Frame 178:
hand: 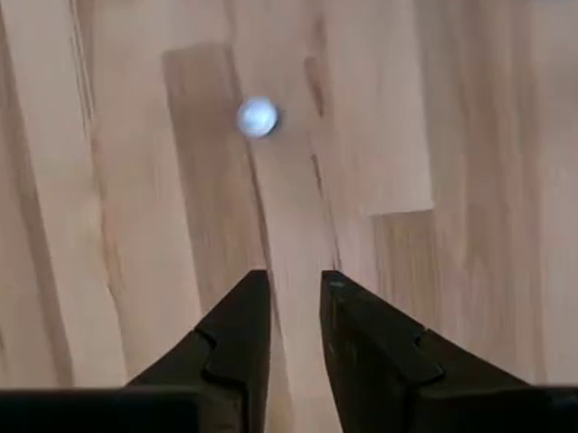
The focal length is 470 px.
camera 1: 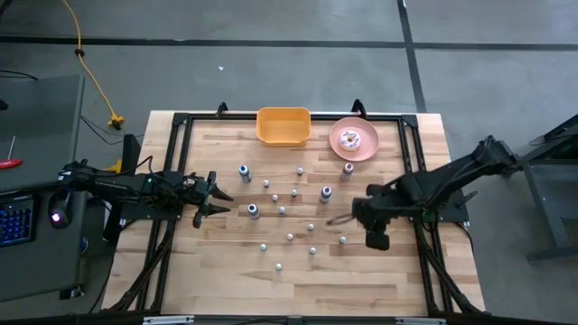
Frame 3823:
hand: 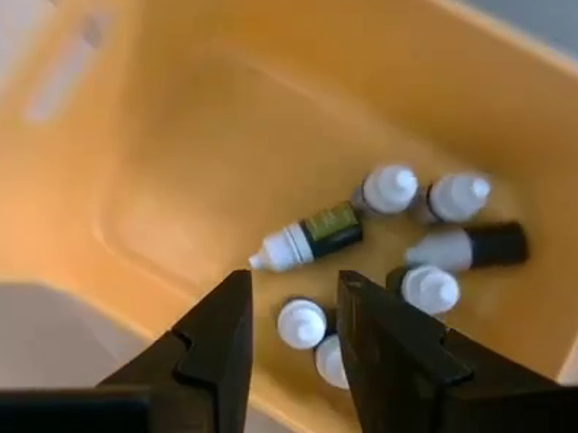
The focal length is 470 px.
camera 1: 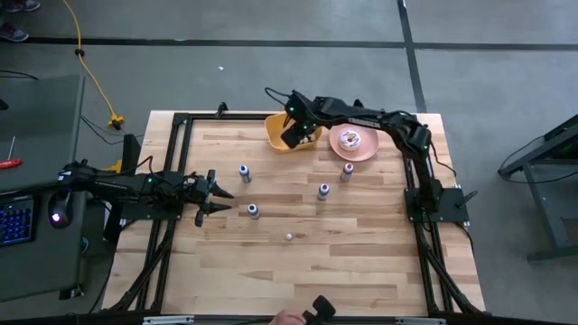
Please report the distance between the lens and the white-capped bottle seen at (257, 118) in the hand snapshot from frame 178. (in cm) 20.8
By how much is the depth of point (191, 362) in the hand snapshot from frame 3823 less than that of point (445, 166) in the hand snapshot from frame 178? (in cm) 18.1
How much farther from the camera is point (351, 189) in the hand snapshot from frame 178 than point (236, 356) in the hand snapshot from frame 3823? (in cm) 17.4
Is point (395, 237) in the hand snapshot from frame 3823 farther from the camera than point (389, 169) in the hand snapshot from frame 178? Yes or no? No
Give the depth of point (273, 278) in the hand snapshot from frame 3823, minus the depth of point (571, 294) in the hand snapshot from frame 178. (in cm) -4.1
